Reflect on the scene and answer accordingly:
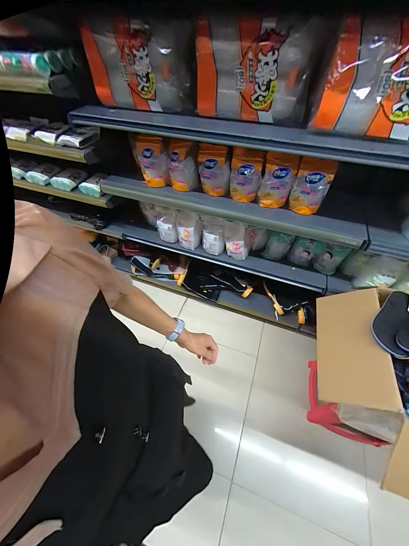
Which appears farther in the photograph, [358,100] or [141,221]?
[141,221]

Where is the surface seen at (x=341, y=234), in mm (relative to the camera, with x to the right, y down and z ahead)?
(519, -144, 768)

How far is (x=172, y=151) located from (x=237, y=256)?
0.588 metres

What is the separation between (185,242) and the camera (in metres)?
1.156

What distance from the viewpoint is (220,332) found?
143.9 centimetres

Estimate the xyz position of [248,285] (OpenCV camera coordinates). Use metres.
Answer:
(0.287, 0.085, 1.330)

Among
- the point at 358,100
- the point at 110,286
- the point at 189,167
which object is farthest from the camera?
the point at 189,167

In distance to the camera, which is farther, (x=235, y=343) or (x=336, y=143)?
(x=235, y=343)

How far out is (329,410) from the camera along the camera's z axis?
106.7 cm

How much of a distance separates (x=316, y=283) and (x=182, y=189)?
0.808m

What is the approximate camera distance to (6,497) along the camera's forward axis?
0.137m

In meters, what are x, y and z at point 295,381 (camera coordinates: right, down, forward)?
(0.539, 0.640, 1.201)

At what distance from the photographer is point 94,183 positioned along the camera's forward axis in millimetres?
1162

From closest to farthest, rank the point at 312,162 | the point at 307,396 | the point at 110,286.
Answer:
the point at 110,286 → the point at 312,162 → the point at 307,396

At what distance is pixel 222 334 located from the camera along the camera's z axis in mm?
1427

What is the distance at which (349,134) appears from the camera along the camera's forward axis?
1.852ft

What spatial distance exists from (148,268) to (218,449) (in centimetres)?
116.1

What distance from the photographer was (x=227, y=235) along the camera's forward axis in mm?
1088

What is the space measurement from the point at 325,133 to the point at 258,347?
1174 millimetres

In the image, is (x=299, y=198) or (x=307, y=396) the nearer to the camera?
(x=299, y=198)

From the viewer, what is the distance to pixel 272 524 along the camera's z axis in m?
0.866

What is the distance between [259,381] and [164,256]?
3.381ft
